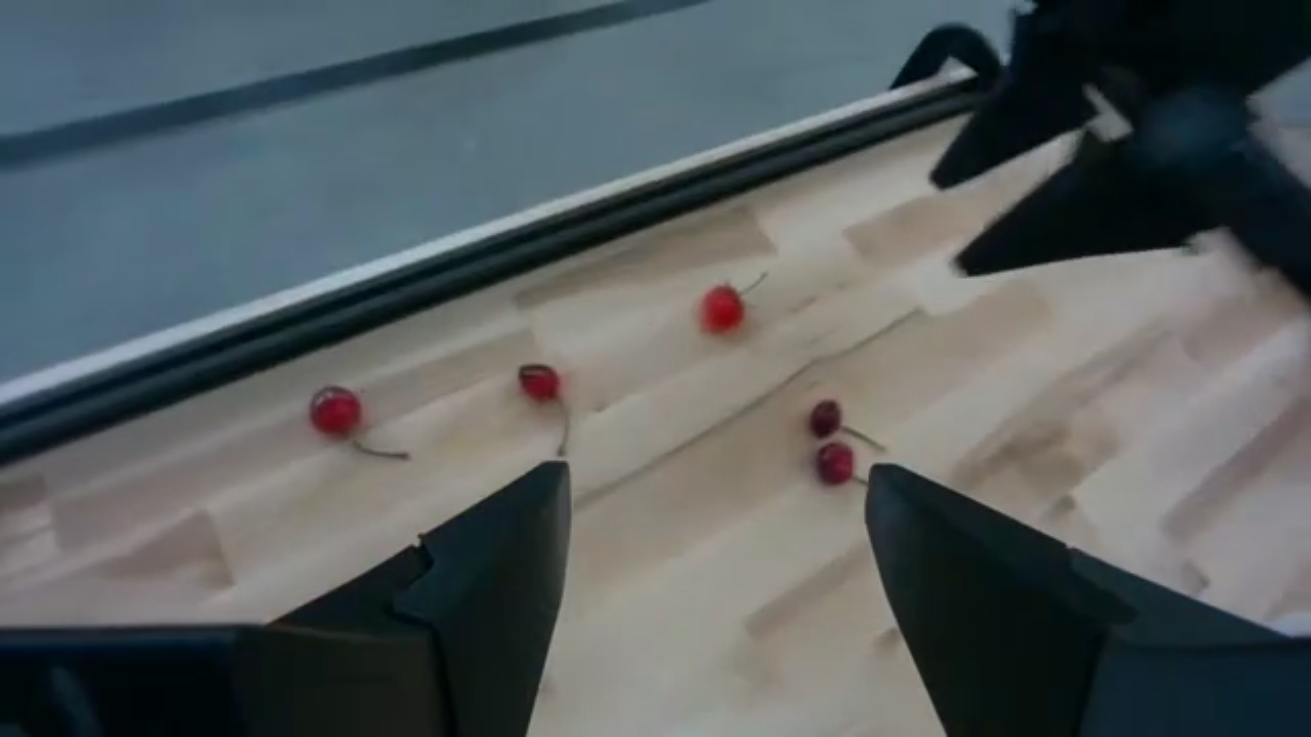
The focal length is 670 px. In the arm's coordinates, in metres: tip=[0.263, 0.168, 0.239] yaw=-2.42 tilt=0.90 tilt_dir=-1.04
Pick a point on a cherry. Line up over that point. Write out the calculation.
Cherry: pixel (334, 406)
Spot straight below the gripper: (566, 664)
Gap right in the picture: about -0.123 m
Gap up in the picture: about 0.110 m
Picture right, in the arm's axes = (cos(yaw), sin(yaw)) = (cos(-2.42), sin(-2.42)) = (-0.751, -0.661)
Picture up, in the arm's axes = (-sin(yaw), cos(yaw)) = (0.661, -0.751)
Move = gap right * picture right + gap up * picture up = -0.123 * (-0.751, -0.661) + 0.110 * (0.661, -0.751) = (0.165, -0.001) m
Goal = tip + move = (0.263, 0.168) + (0.165, -0.001) = (0.428, 0.167) m
Distance to move = sqrt(0.165^2 + (-0.001)^2) = 0.165 m
Lined up before moving (within 0.02 m)? 0.165 >= 0.02, so no
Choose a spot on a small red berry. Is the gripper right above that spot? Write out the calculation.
Small red berry: pixel (834, 457)
Spot straight below the gripper: (566, 664)
Gap right in the picture: about 0.136 m
Gap up in the picture: about 0.106 m
Picture right, in the arm's axes = (cos(yaw), sin(yaw)) = (cos(-2.42), sin(-2.42)) = (-0.751, -0.661)
Picture up, in the arm's axes = (-sin(yaw), cos(yaw)) = (0.661, -0.751)
Move = gap right * picture right + gap up * picture up = 0.136 * (-0.751, -0.661) + 0.106 * (0.661, -0.751) = (-0.032, -0.170) m
Goal = tip + move = (0.263, 0.168) + (-0.032, -0.170) = (0.231, -0.002) m
Distance to move = sqrt((-0.032)^2 + (-0.170)^2) = 0.173 m
Lined up (within 0.02 m)? 0.173 >= 0.02, so no
